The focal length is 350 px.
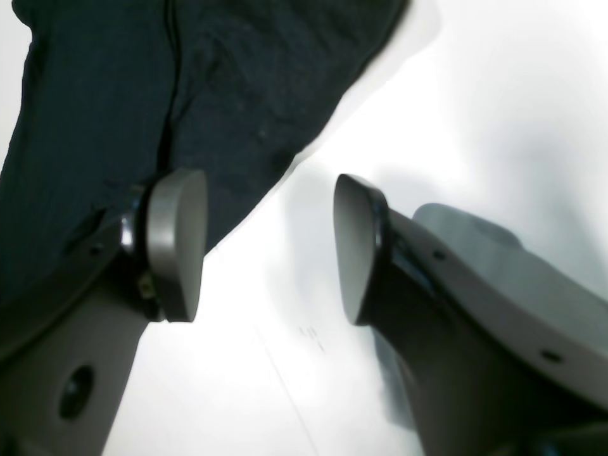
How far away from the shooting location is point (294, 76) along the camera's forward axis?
0.586 feet

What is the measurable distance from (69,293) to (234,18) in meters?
0.19

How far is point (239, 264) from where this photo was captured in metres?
0.22

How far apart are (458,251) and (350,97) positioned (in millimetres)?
85

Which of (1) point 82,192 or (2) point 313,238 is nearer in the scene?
(2) point 313,238

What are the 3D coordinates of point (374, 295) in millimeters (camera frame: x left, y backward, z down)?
(-18, -91, 17)

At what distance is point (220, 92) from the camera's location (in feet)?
0.68

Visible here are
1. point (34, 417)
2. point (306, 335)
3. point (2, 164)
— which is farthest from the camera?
point (2, 164)

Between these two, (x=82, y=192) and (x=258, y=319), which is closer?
(x=258, y=319)

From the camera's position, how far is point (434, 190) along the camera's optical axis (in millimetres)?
152

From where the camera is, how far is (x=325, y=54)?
0.17 meters

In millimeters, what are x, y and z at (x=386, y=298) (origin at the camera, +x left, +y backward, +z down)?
(-20, -88, 17)

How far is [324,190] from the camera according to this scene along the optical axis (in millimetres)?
180

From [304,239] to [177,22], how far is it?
0.566ft

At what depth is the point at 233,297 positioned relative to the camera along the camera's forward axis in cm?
22.0

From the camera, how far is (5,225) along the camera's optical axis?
18.06 inches

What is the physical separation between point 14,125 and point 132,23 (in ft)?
0.99

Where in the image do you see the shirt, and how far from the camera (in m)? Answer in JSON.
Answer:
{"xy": [163, 83], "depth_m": 0.238}
